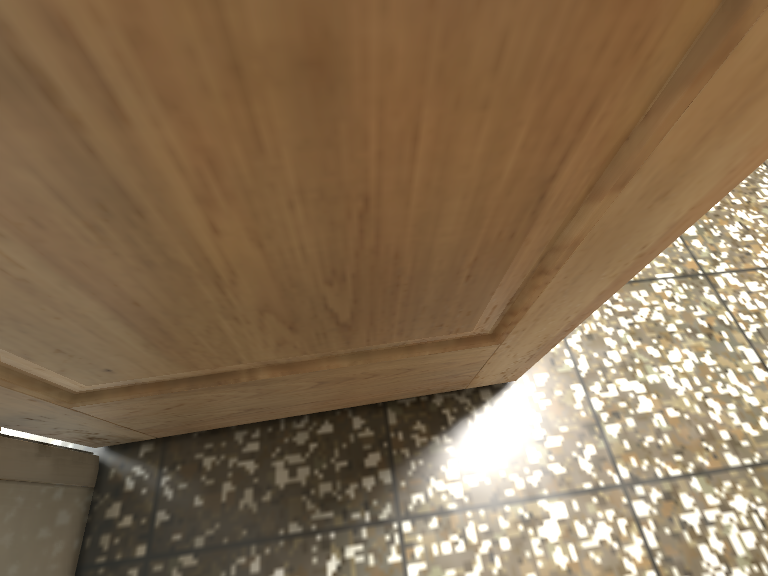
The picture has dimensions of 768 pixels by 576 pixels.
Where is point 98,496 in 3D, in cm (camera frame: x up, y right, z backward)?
(-34.9, -47.8, -63.2)

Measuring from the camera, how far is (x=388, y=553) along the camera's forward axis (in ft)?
1.986

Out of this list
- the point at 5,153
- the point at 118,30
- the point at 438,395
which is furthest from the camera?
the point at 438,395

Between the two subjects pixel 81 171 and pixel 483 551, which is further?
pixel 483 551

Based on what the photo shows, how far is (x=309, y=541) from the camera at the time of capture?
2.001 ft

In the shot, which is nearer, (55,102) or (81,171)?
(55,102)

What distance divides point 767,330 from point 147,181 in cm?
116.6

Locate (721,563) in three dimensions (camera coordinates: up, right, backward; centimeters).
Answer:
(-44.7, 54.7, -61.3)

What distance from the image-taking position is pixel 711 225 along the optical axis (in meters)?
0.981

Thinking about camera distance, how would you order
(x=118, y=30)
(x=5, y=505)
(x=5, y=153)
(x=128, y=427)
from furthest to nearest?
(x=128, y=427) → (x=5, y=505) → (x=5, y=153) → (x=118, y=30)

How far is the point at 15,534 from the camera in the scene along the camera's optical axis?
48.9 cm

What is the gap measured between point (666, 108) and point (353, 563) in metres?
0.693

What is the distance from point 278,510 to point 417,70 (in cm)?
68.2

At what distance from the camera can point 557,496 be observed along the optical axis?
654 mm

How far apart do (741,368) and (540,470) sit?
50.1 centimetres

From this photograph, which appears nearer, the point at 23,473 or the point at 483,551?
the point at 23,473

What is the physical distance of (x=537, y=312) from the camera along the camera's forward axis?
45.6cm

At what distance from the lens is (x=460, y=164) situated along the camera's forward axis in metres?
0.235

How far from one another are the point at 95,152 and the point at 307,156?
10.4cm

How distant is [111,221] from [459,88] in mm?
215

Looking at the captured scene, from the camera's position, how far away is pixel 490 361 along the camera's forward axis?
1.973 ft

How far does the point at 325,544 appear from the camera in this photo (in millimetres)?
609

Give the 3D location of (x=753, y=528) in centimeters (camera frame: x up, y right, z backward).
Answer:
(-40.7, 62.5, -63.9)
